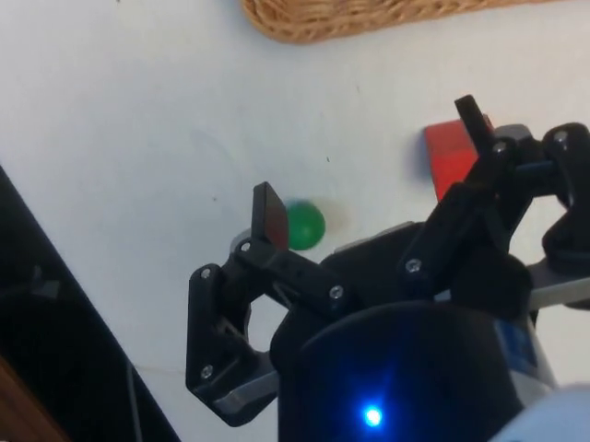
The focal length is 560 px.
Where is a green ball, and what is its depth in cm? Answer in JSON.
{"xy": [306, 225], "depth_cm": 48.5}
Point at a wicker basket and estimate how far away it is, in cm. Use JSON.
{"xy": [369, 17], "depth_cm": 35.0}
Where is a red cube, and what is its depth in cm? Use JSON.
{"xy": [450, 157], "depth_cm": 42.1}
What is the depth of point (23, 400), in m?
0.809
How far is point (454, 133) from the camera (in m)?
0.440
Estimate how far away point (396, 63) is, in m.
0.428
